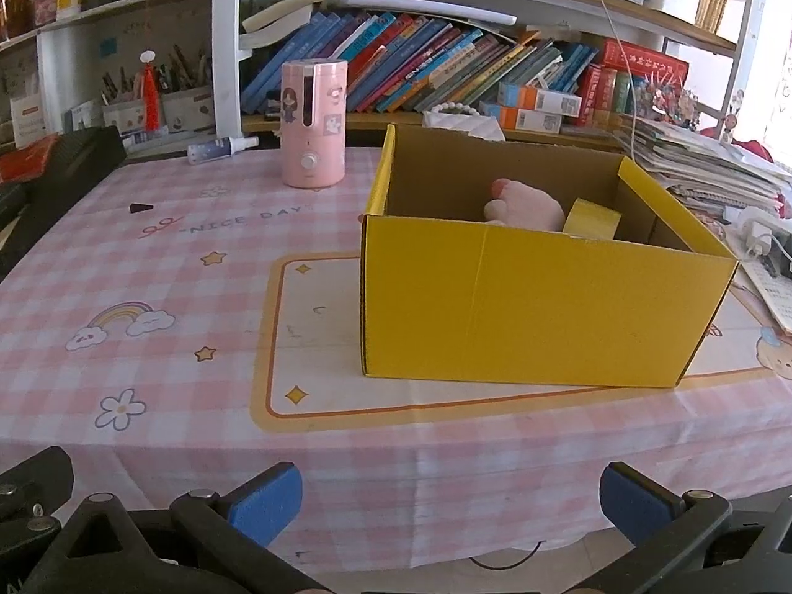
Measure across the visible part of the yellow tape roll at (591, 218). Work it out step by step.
Real size: about 4.2 cm
Edge pixels: (568, 214), (616, 230)
Size in pixels = sqrt((616 - 568)^2 + (230 - 214)^2) = 51 px
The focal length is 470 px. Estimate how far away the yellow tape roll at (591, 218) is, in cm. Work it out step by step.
Distance from the camera = focal length * real size / size in pixels = 470 * 4.2 / 51 = 38.7 cm
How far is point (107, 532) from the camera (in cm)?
6.6
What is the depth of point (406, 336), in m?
0.290
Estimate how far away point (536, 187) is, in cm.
43.7
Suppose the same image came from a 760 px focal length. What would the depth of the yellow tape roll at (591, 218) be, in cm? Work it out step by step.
Distance from the camera = focal length * real size / size in pixels = 760 * 4.2 / 51 = 62.6 cm
